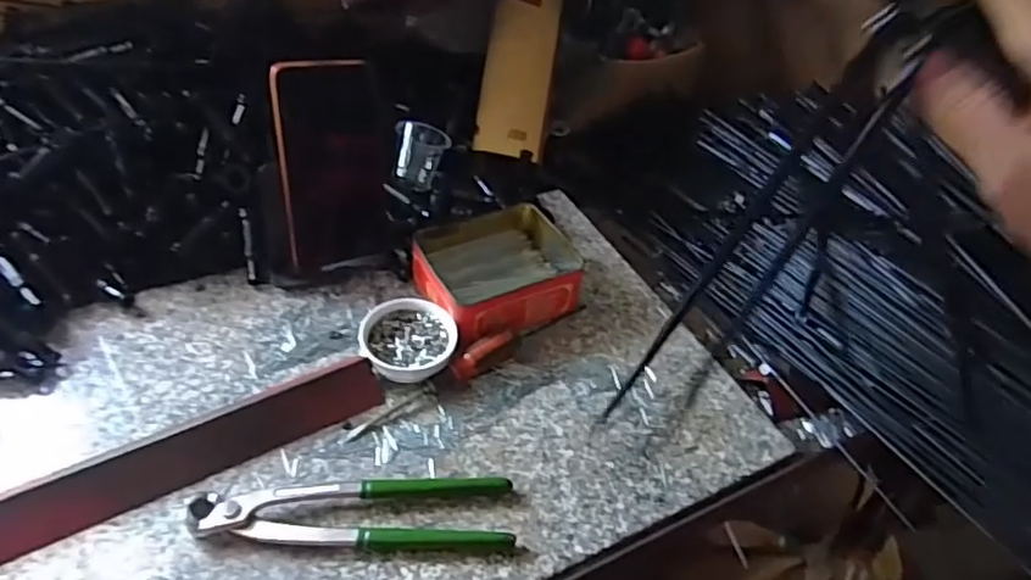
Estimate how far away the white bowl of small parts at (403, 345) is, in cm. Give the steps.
Edges: (357, 340), (458, 340)
Physical span across the view ≈ 7.8 cm
Span in pixels = 458 - 357 = 101 px
Focal length ≈ 700 px
Depth = focal length × physical span / span in pixels = 700 × 7.8 / 101 = 54.1 cm
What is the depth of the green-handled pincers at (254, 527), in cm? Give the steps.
Edges: (192, 534), (513, 534)
Physical span across the view ≈ 20.5 cm
Span in pixels = 513 - 192 = 321 px
Depth = focal length × physical span / span in pixels = 700 × 20.5 / 321 = 44.7 cm
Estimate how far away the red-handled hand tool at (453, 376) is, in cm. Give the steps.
Edges: (344, 443), (515, 333)
Physical span across the view ≈ 15.1 cm
Span in pixels = √((515 - 344)² + (443 - 333)²) = 203 px
Depth = focal length × physical span / span in pixels = 700 × 15.1 / 203 = 52.1 cm
